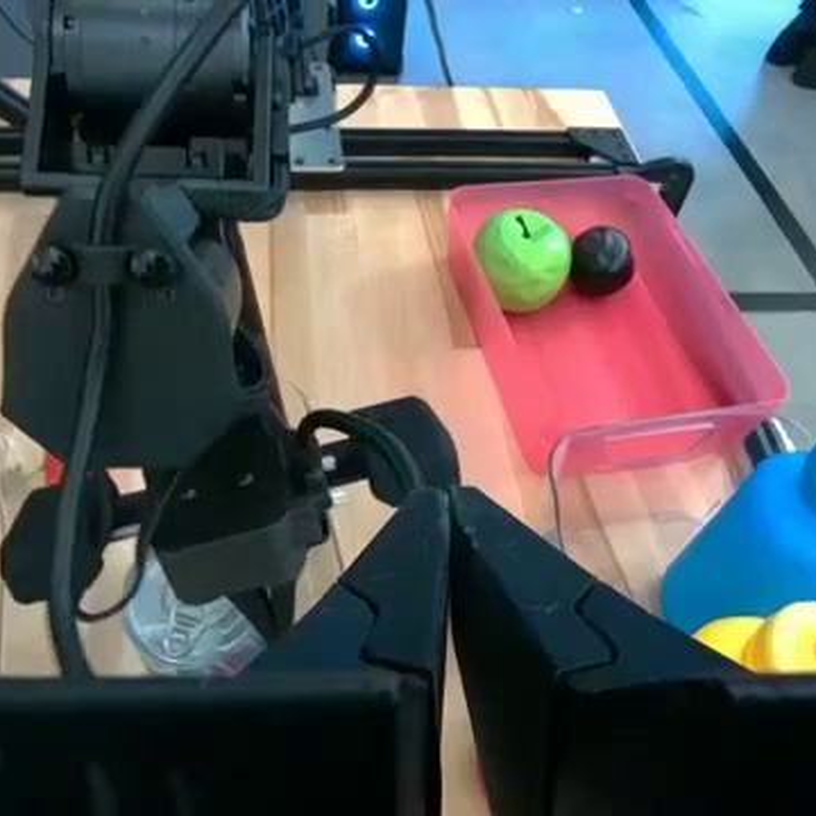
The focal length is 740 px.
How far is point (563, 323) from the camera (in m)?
0.619
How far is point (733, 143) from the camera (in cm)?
242.4
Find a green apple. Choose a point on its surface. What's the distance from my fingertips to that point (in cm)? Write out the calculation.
Where the fingertips would meet: at (463, 530), depth: about 10.9 cm
Green apple: at (522, 245), depth: about 56.9 cm
Ahead = object depth - fingertip depth = 56.9 - 10.9 = 46.0 cm
Right of the fingertips: about 9.0 cm
Down from the fingertips: about -14.1 cm
Distance = sqrt(ahead^2 + right^2 + down^2) = sqrt(46.0^2 + 9.0^2 + (-14.1)^2) = 48.9 cm
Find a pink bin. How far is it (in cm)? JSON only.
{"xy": [649, 352], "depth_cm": 60.7}
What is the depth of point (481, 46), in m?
2.695
